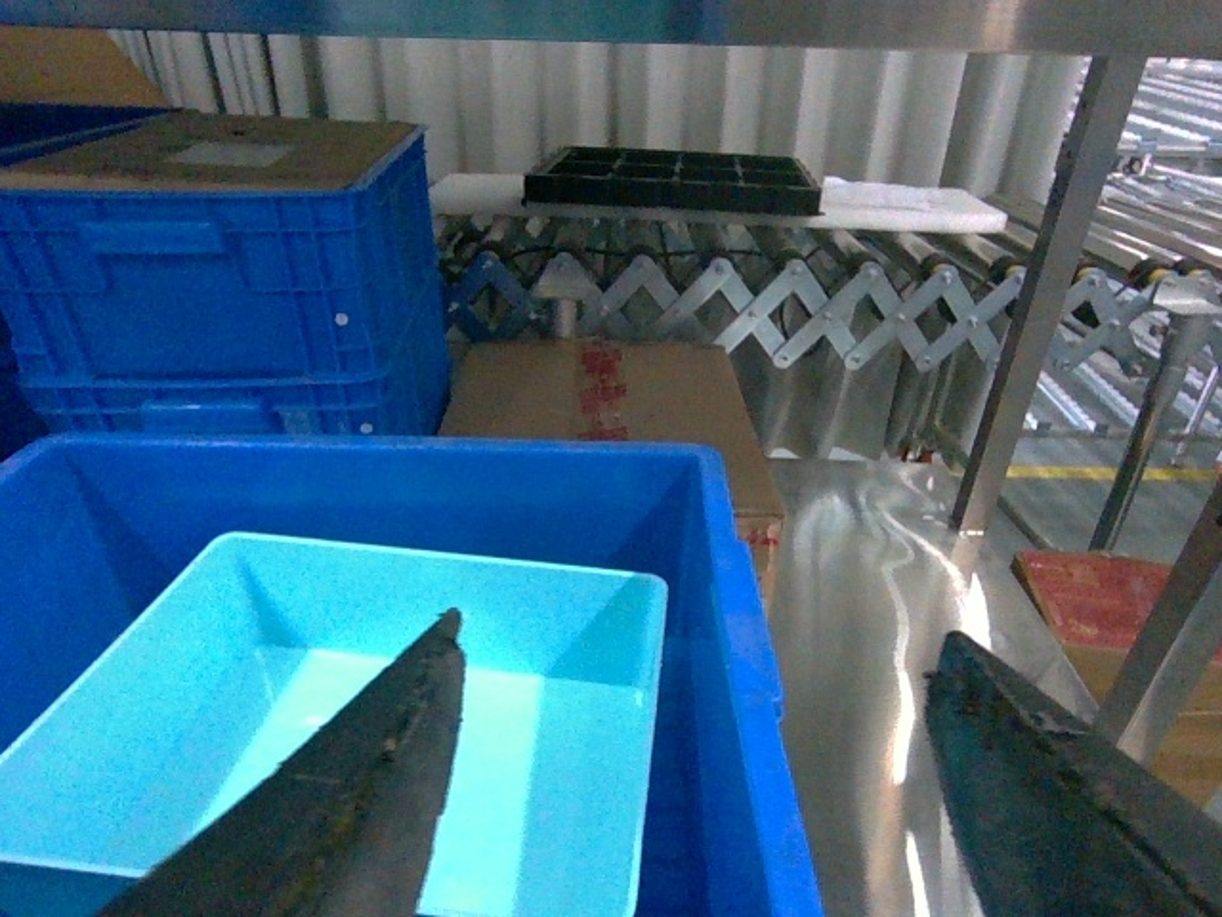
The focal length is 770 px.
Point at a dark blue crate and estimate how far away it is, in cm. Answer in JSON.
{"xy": [125, 285], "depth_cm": 63.7}
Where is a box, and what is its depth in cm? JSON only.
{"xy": [545, 390], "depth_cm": 99.6}
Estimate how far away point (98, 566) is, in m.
0.571
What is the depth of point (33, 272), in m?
0.628
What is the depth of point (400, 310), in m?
0.769
